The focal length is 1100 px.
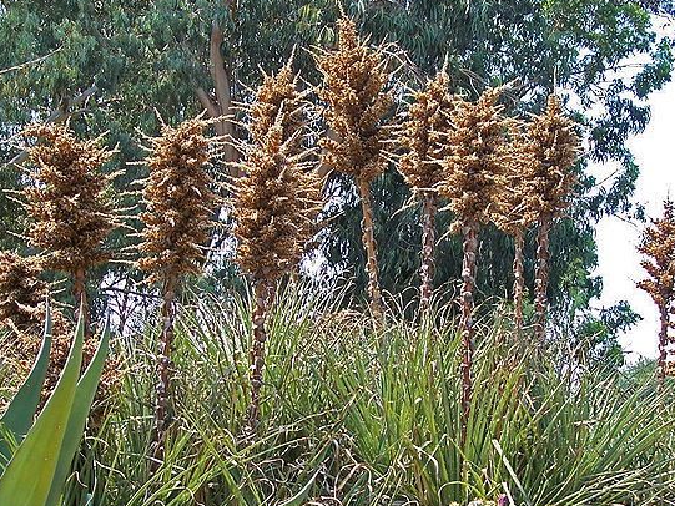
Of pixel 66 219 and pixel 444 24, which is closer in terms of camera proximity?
pixel 66 219

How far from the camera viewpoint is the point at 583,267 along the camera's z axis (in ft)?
49.8

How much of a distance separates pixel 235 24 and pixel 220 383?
11.3 m

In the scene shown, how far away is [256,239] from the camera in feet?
14.4

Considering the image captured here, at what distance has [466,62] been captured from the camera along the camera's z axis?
1499cm

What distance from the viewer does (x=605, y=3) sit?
54.0 feet

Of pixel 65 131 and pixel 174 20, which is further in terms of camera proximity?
pixel 174 20

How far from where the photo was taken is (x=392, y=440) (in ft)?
13.7

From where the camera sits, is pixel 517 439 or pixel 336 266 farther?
pixel 336 266

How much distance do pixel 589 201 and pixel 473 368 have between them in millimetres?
11148

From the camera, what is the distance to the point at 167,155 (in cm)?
429

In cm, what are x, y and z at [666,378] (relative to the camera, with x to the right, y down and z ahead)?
(165, 63, 549)

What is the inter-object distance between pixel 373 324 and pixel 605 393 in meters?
1.10

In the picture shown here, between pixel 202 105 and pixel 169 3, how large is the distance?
1482mm

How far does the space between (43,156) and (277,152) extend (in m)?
0.93

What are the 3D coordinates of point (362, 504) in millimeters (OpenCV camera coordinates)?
(90, 903, 3977)

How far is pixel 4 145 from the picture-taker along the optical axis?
14428mm

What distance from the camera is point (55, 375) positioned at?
15.1 feet

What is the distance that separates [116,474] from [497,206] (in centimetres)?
200

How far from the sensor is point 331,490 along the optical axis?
13.1 ft

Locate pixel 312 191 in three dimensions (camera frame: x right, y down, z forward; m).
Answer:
(-0.11, -0.27, 4.83)
